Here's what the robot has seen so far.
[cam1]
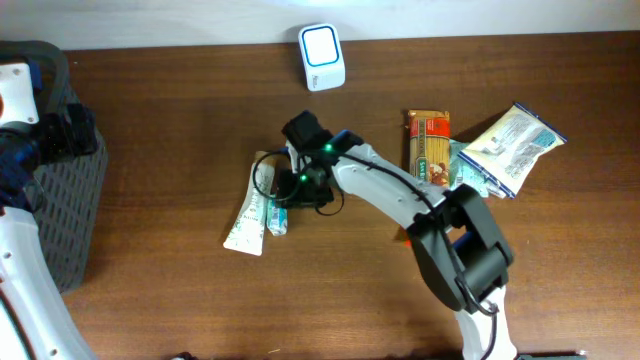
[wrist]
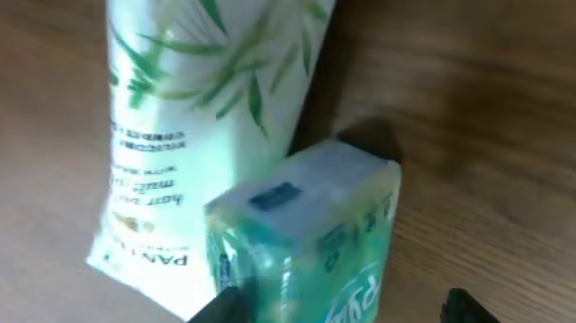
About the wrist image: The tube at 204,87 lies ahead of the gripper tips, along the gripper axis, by 22mm.
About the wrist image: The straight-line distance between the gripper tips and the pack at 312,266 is 14mm.
